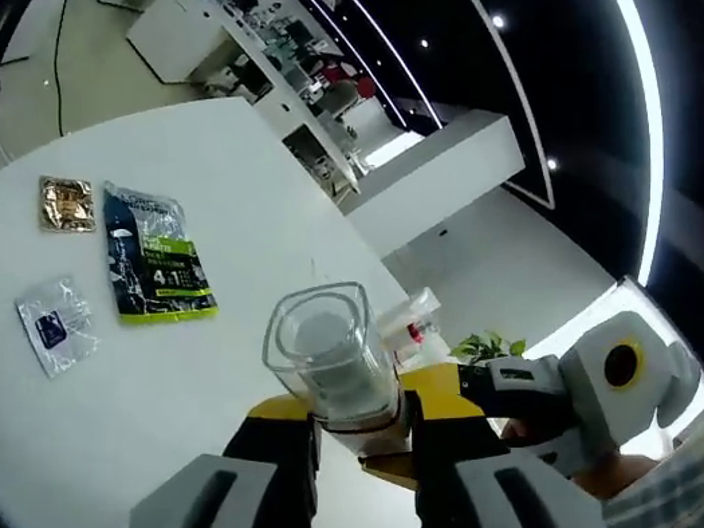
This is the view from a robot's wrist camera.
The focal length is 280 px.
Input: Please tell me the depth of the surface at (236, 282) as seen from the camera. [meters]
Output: 0.34 m
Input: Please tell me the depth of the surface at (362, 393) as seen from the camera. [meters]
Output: 0.07 m
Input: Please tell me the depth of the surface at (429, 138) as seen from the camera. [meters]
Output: 2.93 m
